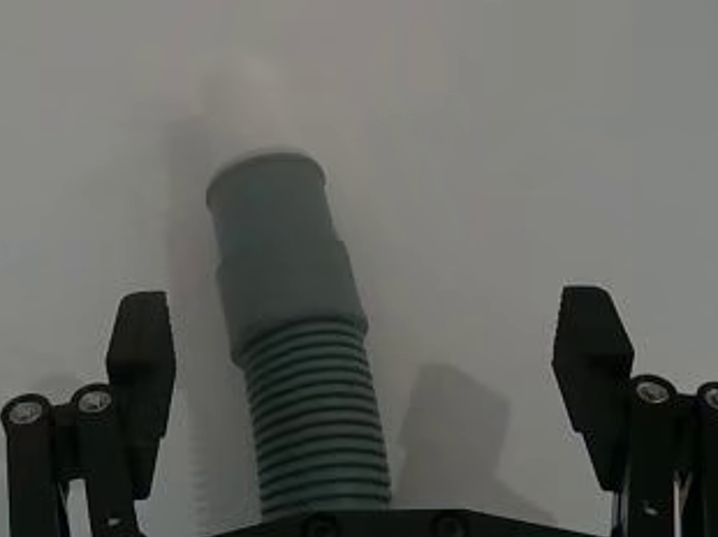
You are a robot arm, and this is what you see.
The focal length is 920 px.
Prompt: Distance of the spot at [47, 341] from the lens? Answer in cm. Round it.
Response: I'd say 21 centimetres.

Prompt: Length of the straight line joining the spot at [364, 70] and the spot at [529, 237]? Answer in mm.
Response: It comes to 60 millimetres.

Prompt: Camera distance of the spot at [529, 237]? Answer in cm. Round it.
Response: The camera is 21 centimetres from the spot at [529, 237].

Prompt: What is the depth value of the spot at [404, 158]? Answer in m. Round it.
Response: Approximately 0.22 metres.

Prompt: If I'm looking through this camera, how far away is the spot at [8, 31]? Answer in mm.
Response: About 242 millimetres.

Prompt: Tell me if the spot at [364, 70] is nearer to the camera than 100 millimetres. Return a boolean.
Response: False

